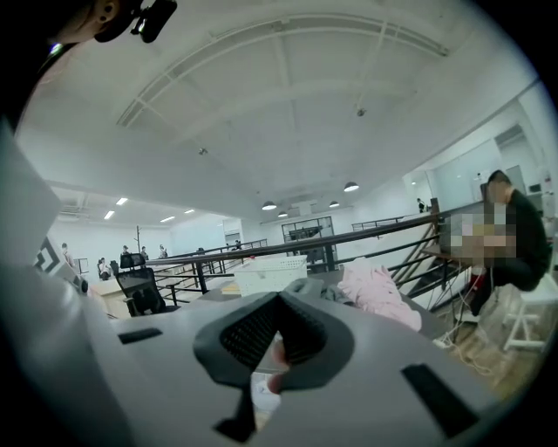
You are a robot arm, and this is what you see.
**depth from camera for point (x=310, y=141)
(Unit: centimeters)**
Its depth is about 336.6 cm.

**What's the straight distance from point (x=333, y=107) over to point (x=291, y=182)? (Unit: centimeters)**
I'd say 325.1 cm.

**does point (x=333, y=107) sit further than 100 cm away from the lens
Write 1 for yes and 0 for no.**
1

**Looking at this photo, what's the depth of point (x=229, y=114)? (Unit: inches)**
Roughly 83.6 in.

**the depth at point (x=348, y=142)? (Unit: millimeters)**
Estimated at 3311 mm.

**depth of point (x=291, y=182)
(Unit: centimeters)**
Around 531.9 cm.

